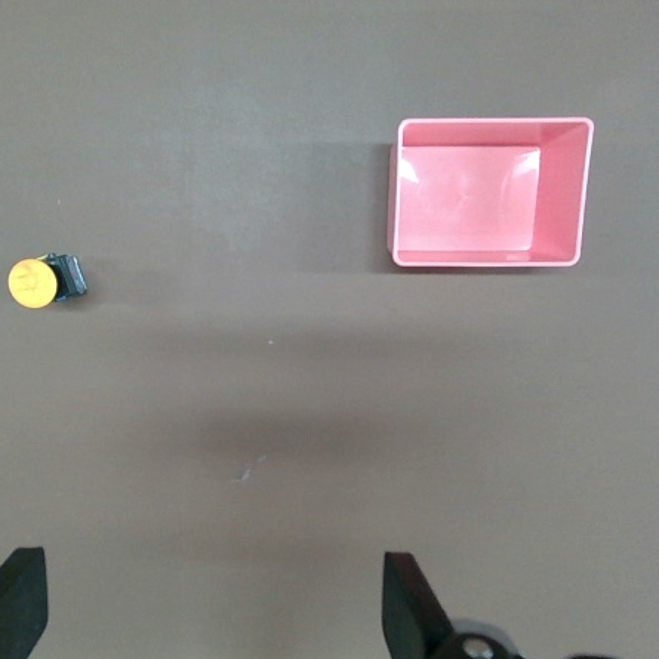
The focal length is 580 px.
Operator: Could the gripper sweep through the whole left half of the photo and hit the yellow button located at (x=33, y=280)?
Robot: yes
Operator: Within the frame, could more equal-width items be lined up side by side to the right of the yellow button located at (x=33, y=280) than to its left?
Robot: yes
